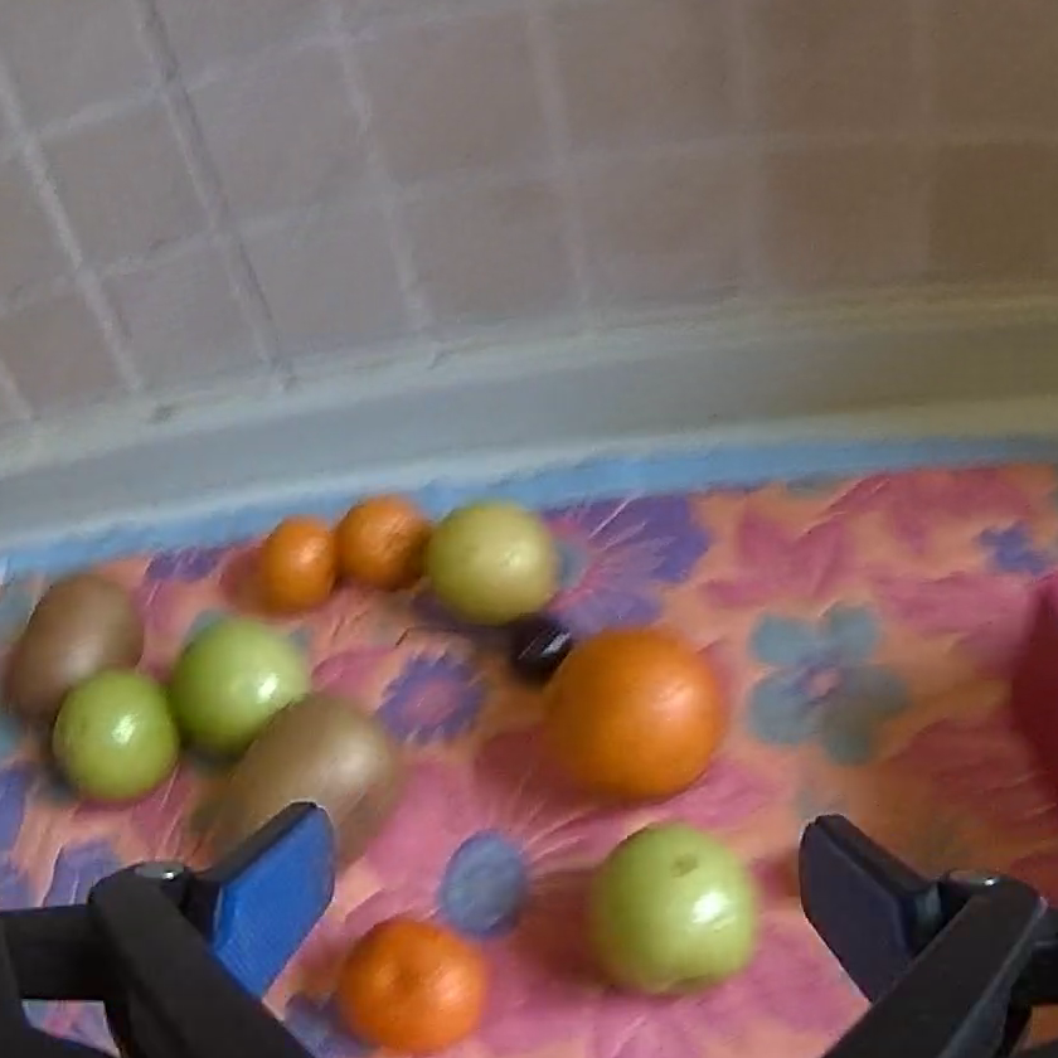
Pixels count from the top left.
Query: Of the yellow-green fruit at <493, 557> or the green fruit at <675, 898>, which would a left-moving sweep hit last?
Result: the yellow-green fruit
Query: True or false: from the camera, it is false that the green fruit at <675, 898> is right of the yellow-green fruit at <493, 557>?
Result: false
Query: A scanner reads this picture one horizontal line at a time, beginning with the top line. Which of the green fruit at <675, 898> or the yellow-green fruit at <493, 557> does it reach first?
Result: the yellow-green fruit
